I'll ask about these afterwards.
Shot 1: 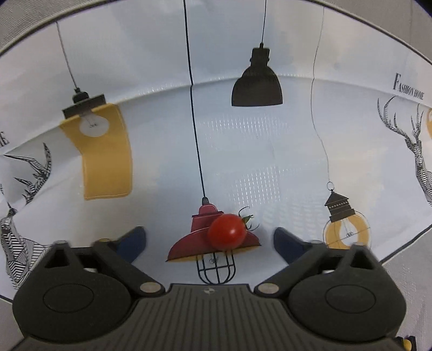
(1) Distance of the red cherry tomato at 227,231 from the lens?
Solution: 151 mm
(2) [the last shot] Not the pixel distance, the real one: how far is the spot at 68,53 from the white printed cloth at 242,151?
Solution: 185 mm
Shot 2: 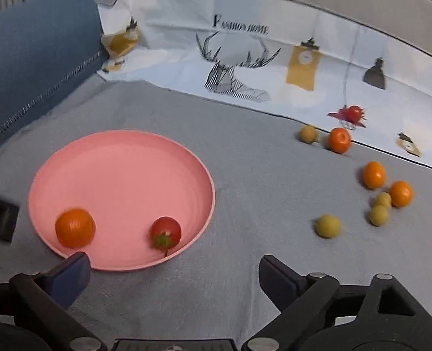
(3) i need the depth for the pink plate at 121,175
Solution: 344 mm
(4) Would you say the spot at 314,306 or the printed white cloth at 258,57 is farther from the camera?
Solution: the printed white cloth at 258,57
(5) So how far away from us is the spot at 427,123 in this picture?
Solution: 566 mm
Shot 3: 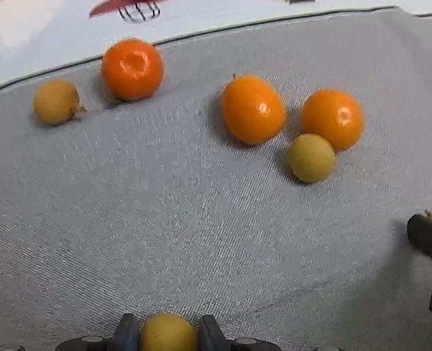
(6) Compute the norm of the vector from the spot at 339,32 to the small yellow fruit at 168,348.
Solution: 287 mm
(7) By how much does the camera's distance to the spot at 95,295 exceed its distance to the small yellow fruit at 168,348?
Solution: 48 mm
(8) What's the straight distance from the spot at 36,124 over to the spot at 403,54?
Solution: 302 mm
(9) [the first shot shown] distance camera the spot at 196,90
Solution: 176 mm
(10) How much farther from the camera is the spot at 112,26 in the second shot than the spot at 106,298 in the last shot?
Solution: 352 mm
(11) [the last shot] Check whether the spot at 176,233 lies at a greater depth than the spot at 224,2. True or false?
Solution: false
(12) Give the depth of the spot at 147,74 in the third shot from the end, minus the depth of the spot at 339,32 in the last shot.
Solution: -154 mm
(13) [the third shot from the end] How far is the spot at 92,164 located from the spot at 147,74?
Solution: 109 mm
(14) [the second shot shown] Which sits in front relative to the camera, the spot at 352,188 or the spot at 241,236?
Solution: the spot at 241,236
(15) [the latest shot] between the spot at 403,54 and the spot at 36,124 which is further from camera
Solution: the spot at 403,54
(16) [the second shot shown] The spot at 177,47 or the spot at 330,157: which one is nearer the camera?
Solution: the spot at 330,157
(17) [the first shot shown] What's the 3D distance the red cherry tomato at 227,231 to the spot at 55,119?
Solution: 184 mm
